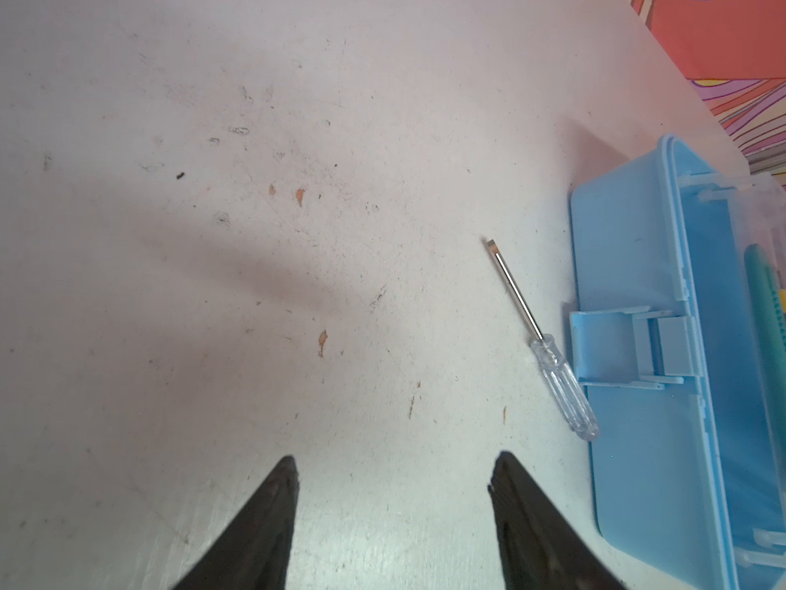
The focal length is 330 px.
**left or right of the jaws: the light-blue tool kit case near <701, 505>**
right

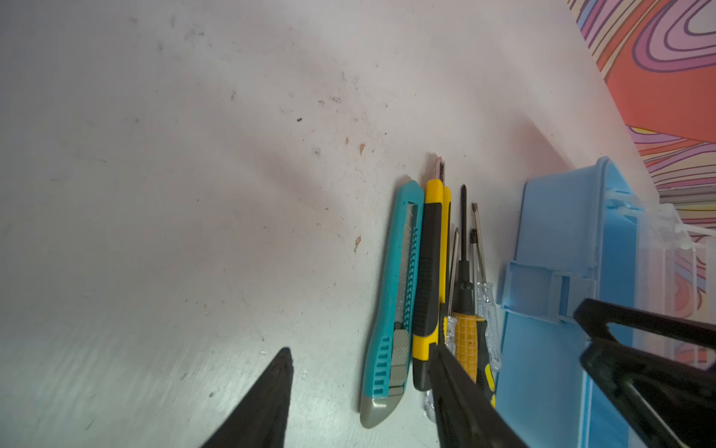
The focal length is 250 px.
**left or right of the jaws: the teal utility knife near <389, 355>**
right

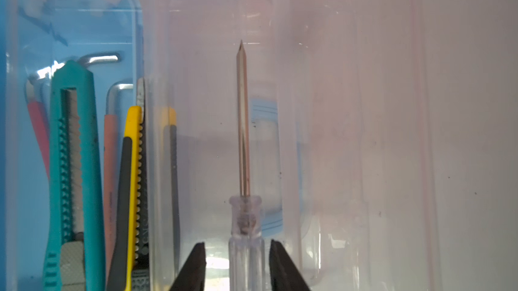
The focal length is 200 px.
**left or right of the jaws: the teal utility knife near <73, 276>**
left

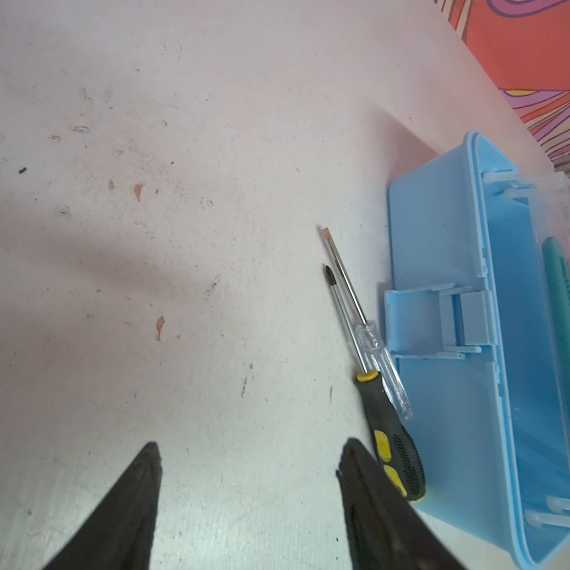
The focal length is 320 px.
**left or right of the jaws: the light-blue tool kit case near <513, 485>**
right

